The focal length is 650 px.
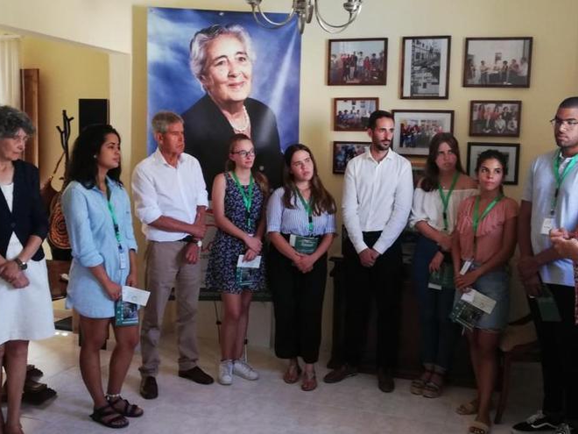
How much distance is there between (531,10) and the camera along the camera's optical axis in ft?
13.8

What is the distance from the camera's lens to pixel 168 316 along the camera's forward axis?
4.95 meters

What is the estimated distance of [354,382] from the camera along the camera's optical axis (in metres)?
4.02

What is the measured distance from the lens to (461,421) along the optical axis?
350 centimetres

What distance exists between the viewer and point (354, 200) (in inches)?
154

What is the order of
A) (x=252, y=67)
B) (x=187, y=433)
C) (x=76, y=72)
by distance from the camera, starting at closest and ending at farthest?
(x=187, y=433) → (x=252, y=67) → (x=76, y=72)

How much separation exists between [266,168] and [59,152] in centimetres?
243

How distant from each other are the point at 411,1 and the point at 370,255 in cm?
180

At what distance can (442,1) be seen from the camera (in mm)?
4331

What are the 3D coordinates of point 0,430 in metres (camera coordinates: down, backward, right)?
(1.00, -3.02, -1.35)

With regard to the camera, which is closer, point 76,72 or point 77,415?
point 77,415

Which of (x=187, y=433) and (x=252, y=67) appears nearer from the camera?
(x=187, y=433)

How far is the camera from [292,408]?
3.61 m

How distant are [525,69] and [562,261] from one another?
5.24 feet

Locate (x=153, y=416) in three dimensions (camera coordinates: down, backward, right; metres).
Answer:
(1.06, -3.44, -0.72)

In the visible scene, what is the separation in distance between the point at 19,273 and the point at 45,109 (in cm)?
356

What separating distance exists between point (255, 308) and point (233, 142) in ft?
4.62

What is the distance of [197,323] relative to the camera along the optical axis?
4946mm

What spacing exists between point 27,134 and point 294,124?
2.12 metres

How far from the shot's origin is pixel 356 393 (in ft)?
12.6

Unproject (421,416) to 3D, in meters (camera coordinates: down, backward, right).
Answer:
(1.08, -3.54, 0.72)

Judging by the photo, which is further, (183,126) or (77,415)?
(183,126)

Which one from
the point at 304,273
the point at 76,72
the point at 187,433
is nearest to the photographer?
the point at 187,433
